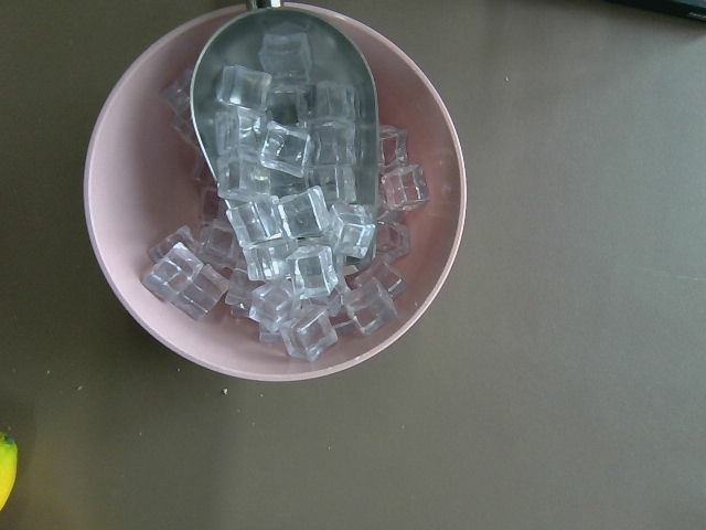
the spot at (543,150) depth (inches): 15.0
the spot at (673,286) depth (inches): 15.3
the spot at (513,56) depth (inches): 15.0
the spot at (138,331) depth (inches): 14.0
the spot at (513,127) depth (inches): 15.0
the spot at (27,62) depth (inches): 13.9
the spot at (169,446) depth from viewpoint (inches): 14.0
